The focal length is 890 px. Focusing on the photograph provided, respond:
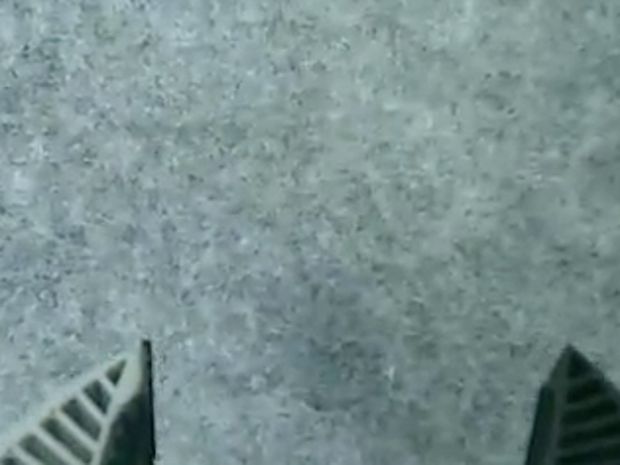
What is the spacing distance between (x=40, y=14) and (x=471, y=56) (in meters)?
0.09

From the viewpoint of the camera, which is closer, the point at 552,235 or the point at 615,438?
the point at 615,438

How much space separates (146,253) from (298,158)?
38 millimetres

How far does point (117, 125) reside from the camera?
189 millimetres

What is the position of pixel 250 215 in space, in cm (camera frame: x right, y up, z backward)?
(-1.2, 0.4, -18.6)

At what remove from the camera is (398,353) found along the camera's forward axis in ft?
0.60

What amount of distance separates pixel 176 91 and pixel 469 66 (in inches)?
2.40

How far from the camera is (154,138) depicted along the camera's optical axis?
18.8 centimetres

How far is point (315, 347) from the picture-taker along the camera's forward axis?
0.18m

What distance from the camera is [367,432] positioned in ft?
0.60

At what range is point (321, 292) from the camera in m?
0.18

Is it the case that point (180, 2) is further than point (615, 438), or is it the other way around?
point (180, 2)

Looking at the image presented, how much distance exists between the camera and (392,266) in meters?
0.18

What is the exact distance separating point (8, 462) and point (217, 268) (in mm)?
90

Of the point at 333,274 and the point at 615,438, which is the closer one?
the point at 615,438

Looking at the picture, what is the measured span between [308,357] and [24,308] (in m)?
0.06

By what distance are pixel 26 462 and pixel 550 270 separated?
0.387ft

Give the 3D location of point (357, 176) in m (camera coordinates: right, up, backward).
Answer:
(0.010, 0.012, -0.185)

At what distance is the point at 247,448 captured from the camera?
0.606 feet

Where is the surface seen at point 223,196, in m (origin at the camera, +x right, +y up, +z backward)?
(-0.018, 0.008, -0.187)

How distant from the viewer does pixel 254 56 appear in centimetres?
18.7
